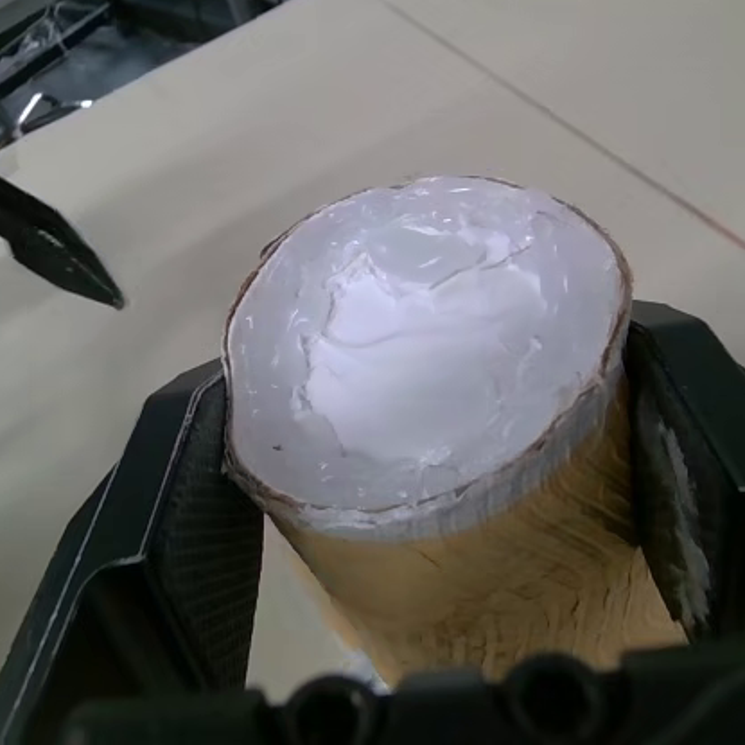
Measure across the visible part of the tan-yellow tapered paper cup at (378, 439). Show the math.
Physical size: about 4.4 cm
Edges: (229, 460), (626, 406)
Size in the image = sqrt((626 - 229)^2 + (460 - 406)^2) = 401 px
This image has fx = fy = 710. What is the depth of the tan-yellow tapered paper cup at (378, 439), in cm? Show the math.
Depth = focal length * physical size / size in the image = 710 * 4.4 / 401 = 7.8 cm
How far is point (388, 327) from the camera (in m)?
0.085
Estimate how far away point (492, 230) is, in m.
0.091
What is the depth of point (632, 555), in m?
0.082
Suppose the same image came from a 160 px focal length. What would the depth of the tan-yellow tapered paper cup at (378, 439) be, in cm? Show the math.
Depth = focal length * physical size / size in the image = 160 * 4.4 / 401 = 1.8 cm
